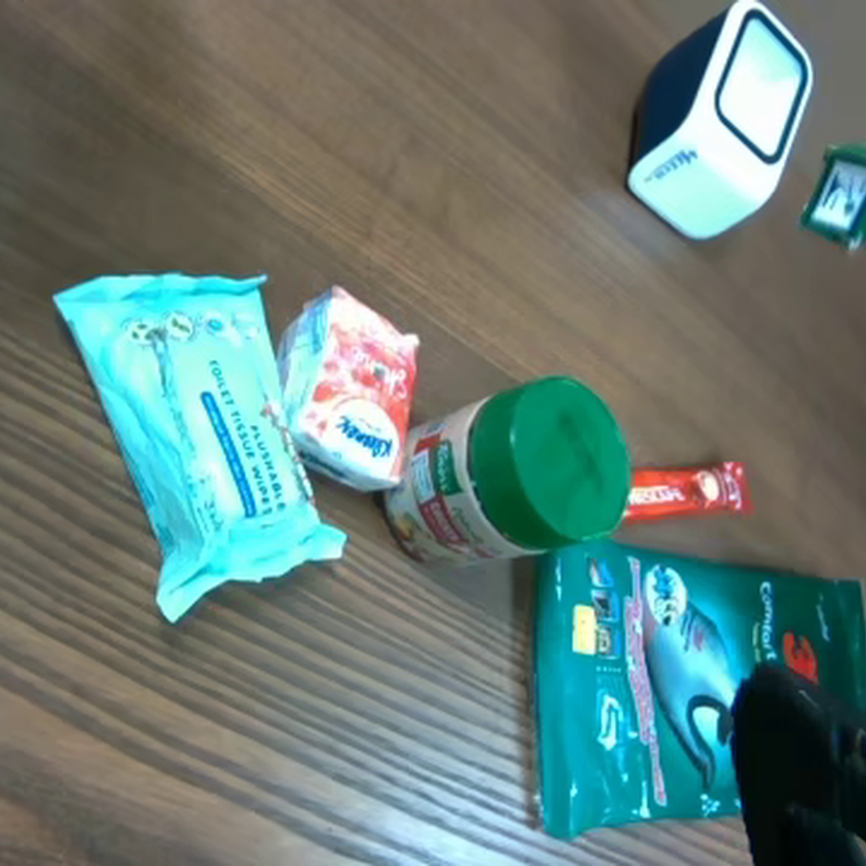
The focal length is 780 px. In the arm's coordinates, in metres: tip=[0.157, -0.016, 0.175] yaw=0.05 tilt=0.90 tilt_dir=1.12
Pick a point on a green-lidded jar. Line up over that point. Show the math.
Green-lidded jar: at (511, 491)
Spot straight below the gripper: (19, 688)
Gap right in the picture: about 0.148 m
Gap up in the picture: about 0.070 m
Picture right, in the arm's axes = (cos(yaw), sin(yaw)) = (cos(0.05), sin(0.05)) = (0.999, 0.050)
Picture up, in the arm's axes = (-sin(yaw), cos(yaw)) = (-0.050, 0.999)
Move = gap right * picture right + gap up * picture up = 0.148 * (0.999, 0.050) + 0.070 * (-0.050, 0.999) = (0.144, 0.077) m
Goal = tip + move = (0.157, -0.016) + (0.144, 0.077) = (0.301, 0.061) m
Length of the move = sqrt(0.144^2 + 0.077^2) = 0.163 m
Lined up before moving (within 0.02 m)? 0.163 >= 0.02, so no
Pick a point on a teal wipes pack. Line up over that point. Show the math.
Teal wipes pack: at (169, 328)
Spot straight below the gripper: (19, 688)
Gap right in the picture: about 0.031 m
Gap up in the picture: about 0.126 m
Picture right, in the arm's axes = (cos(yaw), sin(yaw)) = (cos(0.05), sin(0.05)) = (0.999, 0.050)
Picture up, in the arm's axes = (-sin(yaw), cos(yaw)) = (-0.050, 0.999)
Move = gap right * picture right + gap up * picture up = 0.031 * (0.999, 0.050) + 0.126 * (-0.050, 0.999) = (0.025, 0.127) m
Goal = tip + move = (0.157, -0.016) + (0.025, 0.127) = (0.182, 0.111) m
Length of the move = sqrt(0.025^2 + 0.127^2) = 0.129 m
Lined up before moving (within 0.02 m)? 0.129 >= 0.02, so no
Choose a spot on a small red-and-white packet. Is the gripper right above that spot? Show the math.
Small red-and-white packet: at (345, 352)
Spot straight below the gripper: (19, 688)
Gap right in the picture: about 0.104 m
Gap up in the picture: about 0.131 m
Picture right, in the arm's axes = (cos(yaw), sin(yaw)) = (cos(0.05), sin(0.05)) = (0.999, 0.050)
Picture up, in the arm's axes = (-sin(yaw), cos(yaw)) = (-0.050, 0.999)
Move = gap right * picture right + gap up * picture up = 0.104 * (0.999, 0.050) + 0.131 * (-0.050, 0.999) = (0.097, 0.136) m
Goal = tip + move = (0.157, -0.016) + (0.097, 0.136) = (0.254, 0.120) m
Length of the move = sqrt(0.097^2 + 0.136^2) = 0.167 m
Lined up (within 0.02 m)? 0.167 >= 0.02, so no
